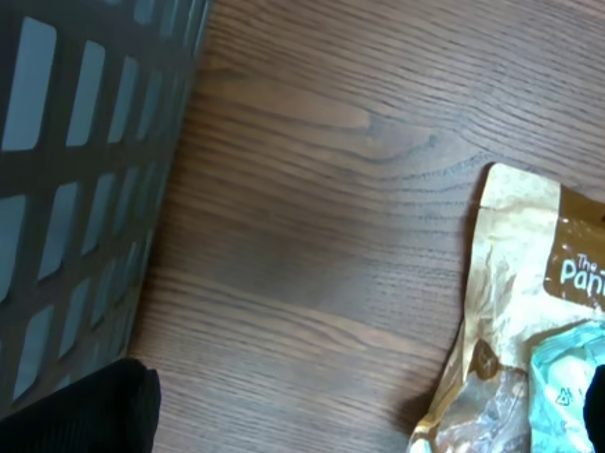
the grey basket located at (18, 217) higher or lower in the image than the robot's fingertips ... higher
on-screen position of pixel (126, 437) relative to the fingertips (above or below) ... below
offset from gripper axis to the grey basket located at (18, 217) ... left: 3.3 inches, up: 1.0 inches
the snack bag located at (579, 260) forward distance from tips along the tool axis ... 5.7 inches
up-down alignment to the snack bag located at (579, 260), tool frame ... down: 2.1 inches
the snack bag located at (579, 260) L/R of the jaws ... right
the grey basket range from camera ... 4.3 inches
